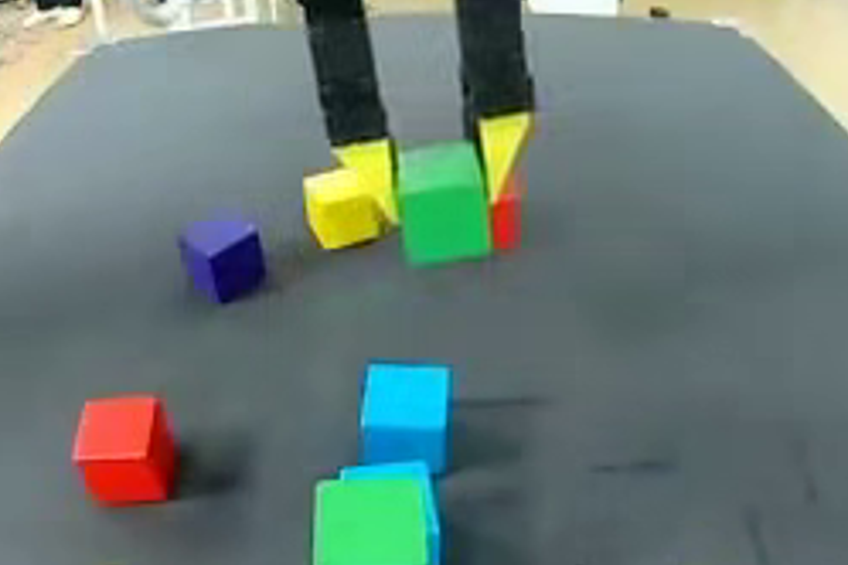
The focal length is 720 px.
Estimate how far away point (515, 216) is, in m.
0.366
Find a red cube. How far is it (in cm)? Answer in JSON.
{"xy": [120, 444], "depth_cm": 24.6}
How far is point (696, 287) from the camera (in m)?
0.350
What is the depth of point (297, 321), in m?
0.336
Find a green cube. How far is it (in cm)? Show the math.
Position in the image: (441, 178)
Opposite edges: (444, 144), (444, 260)
Span in pixels = 260 - 144 = 116 px
Real span ≈ 4.2 cm
Depth = focal length · real span / span in pixels = 720 · 4.2 / 116 = 26.1 cm
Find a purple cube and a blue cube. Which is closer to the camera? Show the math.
Purple cube: at (219, 253), depth ≈ 32.9 cm
Blue cube: at (410, 393), depth ≈ 26.3 cm
Compare the depths: 26.3 < 32.9
Closer: blue cube
